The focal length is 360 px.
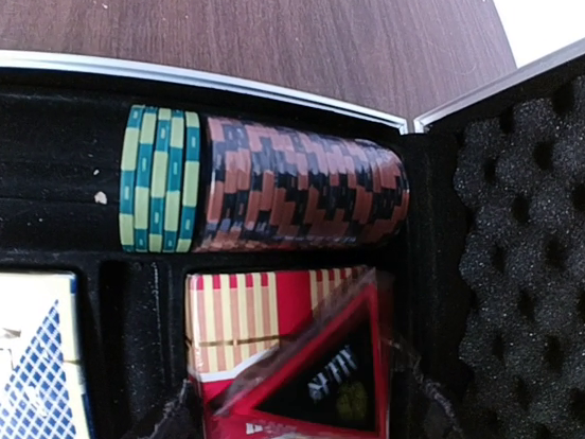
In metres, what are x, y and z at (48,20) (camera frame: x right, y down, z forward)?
(-0.092, -0.073, 0.098)

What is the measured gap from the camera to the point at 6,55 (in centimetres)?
6.7

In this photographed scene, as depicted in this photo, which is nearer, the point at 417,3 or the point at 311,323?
the point at 311,323

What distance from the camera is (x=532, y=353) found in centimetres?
9.8

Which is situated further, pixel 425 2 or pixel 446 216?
pixel 425 2

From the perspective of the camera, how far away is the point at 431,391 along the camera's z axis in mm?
82

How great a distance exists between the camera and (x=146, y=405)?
0.102 metres

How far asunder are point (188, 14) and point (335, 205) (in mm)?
102

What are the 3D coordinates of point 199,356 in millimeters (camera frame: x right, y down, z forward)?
(-27, 39, 95)

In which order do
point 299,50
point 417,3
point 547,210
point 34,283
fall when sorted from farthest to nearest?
point 417,3
point 299,50
point 547,210
point 34,283

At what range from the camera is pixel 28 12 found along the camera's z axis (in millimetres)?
94

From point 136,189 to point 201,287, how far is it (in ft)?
0.118

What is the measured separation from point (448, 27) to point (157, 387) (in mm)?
296

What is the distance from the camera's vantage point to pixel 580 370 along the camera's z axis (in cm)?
8.0

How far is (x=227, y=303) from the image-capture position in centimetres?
10.1

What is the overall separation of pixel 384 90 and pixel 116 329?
0.170m

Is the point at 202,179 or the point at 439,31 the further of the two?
the point at 439,31

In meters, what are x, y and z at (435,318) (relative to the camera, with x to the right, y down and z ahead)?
(0.053, 0.037, 0.124)

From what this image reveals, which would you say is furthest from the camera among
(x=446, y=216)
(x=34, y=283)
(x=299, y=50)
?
(x=299, y=50)

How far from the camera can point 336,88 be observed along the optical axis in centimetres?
16.5

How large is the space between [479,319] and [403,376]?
3.7 cm

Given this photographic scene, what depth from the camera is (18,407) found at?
6.6 centimetres

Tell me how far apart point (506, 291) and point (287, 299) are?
0.256ft
